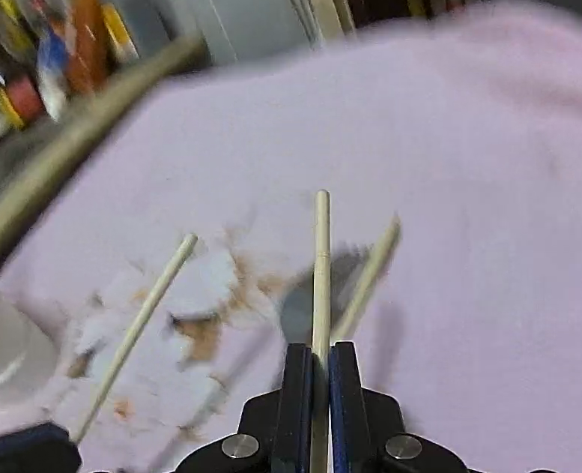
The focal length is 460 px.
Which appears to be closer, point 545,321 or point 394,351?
point 545,321

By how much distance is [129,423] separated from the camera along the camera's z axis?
19.2 centimetres

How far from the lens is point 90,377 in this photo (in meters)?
0.221

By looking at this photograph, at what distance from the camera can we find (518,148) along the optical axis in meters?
0.232

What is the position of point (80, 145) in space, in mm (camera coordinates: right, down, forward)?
(-275, -118, 549)

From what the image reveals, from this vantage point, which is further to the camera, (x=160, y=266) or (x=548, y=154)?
(x=160, y=266)

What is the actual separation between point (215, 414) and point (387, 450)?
0.125 m

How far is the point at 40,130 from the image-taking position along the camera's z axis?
711 mm

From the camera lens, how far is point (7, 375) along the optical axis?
0.746ft

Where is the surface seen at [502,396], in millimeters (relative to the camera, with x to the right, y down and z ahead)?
(73, 56, 142)

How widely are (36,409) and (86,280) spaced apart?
102mm

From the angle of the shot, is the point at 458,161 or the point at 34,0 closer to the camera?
the point at 458,161

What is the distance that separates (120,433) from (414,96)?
10.99 inches

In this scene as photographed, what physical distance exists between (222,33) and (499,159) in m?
0.674

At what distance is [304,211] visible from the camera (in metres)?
0.266

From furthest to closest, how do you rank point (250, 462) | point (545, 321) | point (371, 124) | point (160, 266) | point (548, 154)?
point (371, 124) → point (160, 266) → point (548, 154) → point (545, 321) → point (250, 462)

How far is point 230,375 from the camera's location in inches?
7.79

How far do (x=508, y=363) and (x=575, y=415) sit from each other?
0.034 metres

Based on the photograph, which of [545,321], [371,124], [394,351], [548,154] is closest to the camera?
[545,321]

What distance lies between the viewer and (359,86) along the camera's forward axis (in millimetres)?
348

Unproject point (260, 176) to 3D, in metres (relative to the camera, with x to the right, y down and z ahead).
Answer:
(-0.021, -0.040, 0.308)

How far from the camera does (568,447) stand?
0.118 meters

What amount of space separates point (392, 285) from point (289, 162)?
13.8 cm
